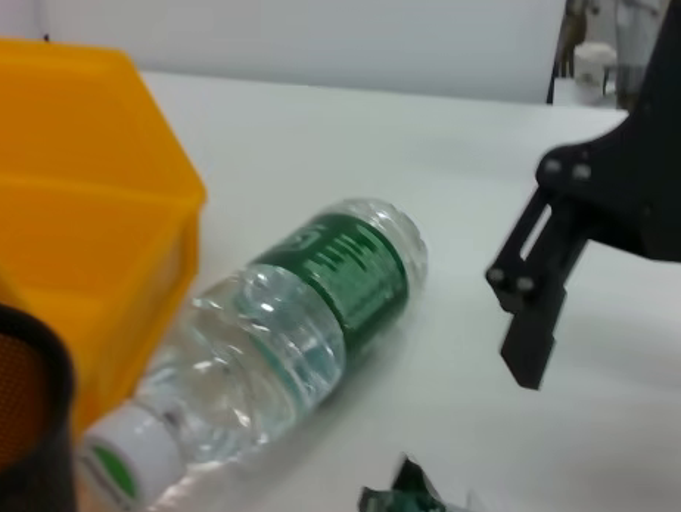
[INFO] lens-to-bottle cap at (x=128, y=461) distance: 28 centimeters
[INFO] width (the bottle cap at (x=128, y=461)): 3 centimeters
